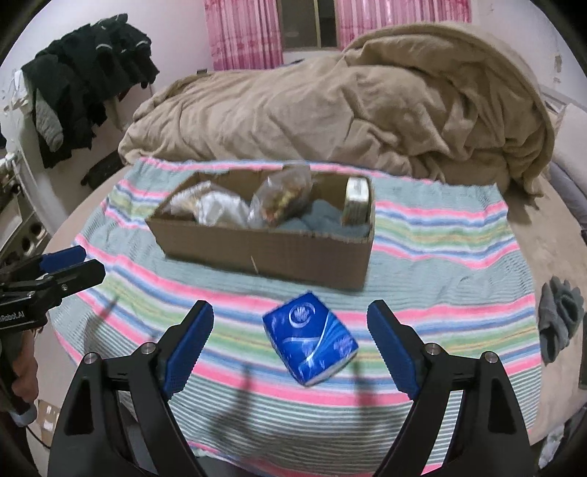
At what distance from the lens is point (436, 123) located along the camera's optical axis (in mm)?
301

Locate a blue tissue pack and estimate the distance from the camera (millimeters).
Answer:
(310, 341), 170 millimeters

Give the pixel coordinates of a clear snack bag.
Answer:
(283,195)

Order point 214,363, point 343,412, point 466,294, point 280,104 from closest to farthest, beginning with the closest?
point 343,412 < point 214,363 < point 466,294 < point 280,104

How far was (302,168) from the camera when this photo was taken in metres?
0.223

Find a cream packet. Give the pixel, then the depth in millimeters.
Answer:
(357, 200), 216 millimeters

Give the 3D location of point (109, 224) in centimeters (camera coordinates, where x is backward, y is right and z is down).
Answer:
(-34.9, -36.6, -3.2)

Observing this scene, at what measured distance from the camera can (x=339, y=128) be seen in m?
0.349

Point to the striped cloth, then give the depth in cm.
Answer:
[440, 264], 23.3 cm

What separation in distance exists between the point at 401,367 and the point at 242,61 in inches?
119.90

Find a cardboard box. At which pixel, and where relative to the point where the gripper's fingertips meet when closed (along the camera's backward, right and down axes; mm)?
(264,253), offset (-83, -25, -24)

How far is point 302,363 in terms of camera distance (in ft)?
0.517

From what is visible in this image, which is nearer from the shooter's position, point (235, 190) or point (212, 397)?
point (212, 397)

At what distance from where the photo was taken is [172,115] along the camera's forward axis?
19.78 inches

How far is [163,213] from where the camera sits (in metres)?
0.258

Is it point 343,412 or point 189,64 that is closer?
point 343,412

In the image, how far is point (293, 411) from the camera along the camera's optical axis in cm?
14.6

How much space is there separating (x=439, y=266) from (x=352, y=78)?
354 millimetres

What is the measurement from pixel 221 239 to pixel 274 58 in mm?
2757

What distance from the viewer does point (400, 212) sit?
30.2 cm

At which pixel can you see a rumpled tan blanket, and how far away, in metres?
[330, 110], 0.345 metres

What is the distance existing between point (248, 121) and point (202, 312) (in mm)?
437

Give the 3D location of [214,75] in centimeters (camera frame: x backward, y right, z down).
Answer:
(-67.8, -29.9, -65.1)
